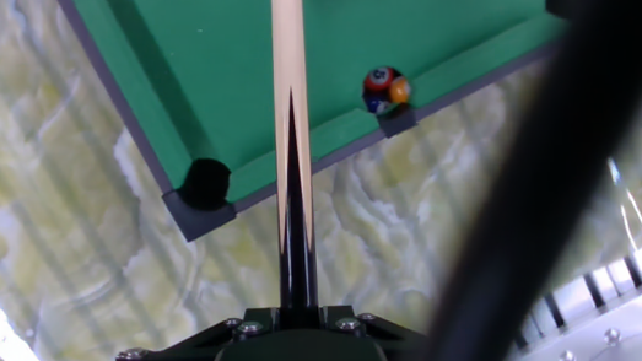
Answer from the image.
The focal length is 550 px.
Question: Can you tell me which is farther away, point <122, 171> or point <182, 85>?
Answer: Point <122, 171> lies farther out.

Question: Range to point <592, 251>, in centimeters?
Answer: It's 50.0 cm away.

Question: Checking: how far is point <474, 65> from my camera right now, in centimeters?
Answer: I'd say 38.8 cm.

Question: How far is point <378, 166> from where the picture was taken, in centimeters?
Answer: 46.6 cm.

